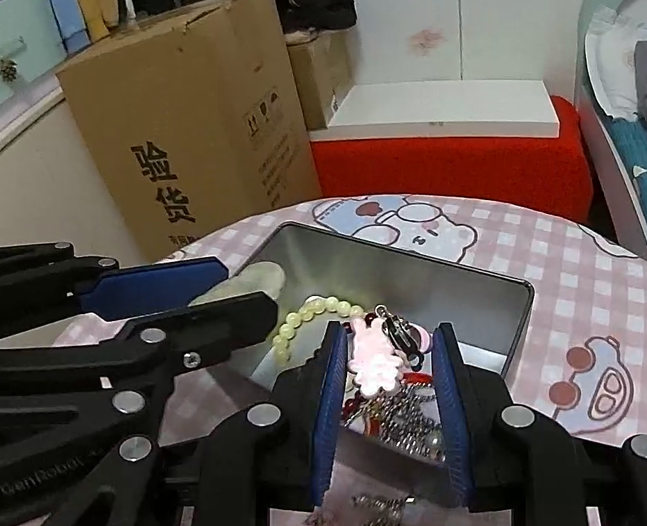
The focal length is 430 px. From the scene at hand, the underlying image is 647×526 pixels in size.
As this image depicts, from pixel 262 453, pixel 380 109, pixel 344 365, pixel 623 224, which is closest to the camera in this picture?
pixel 262 453

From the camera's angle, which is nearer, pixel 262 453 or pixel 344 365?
pixel 262 453

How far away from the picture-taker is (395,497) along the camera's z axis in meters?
0.18

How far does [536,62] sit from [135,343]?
1.37 m

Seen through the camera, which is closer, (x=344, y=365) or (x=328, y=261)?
(x=344, y=365)

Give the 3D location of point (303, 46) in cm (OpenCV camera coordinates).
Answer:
(-6.4, -53.5, 97.5)

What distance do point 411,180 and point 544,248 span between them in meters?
0.89

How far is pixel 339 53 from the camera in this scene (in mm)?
1197

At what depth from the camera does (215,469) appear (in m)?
0.07

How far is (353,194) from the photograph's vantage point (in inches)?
47.57

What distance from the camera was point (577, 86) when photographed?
1.07m

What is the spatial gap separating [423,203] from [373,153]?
80.8cm

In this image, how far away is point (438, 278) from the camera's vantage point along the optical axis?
205mm

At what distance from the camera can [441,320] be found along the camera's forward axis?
0.751 ft

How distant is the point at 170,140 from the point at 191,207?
0.17 m

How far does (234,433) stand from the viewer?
76 mm

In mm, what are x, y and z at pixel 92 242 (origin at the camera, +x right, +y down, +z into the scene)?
(-598, -42, 991)

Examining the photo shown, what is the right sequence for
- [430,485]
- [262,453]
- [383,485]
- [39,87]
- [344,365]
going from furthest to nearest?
[39,87], [383,485], [430,485], [344,365], [262,453]

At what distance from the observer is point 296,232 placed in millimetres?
243

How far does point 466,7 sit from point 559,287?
45.24 inches

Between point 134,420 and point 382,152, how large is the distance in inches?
42.39

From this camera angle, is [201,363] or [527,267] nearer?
[201,363]

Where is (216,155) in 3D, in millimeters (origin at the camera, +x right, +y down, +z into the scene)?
(-214, -205, 809)
